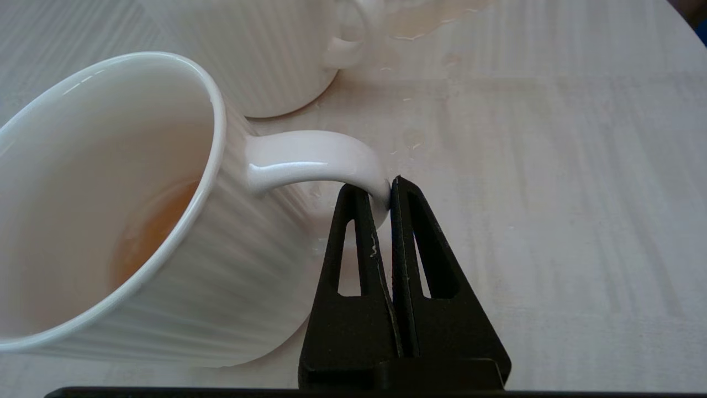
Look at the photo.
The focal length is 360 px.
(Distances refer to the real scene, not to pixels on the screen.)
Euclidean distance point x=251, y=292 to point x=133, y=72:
8 cm
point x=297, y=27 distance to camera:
18 cm
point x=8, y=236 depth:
11 cm
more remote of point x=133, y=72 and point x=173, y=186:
point x=173, y=186
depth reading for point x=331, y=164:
11 cm
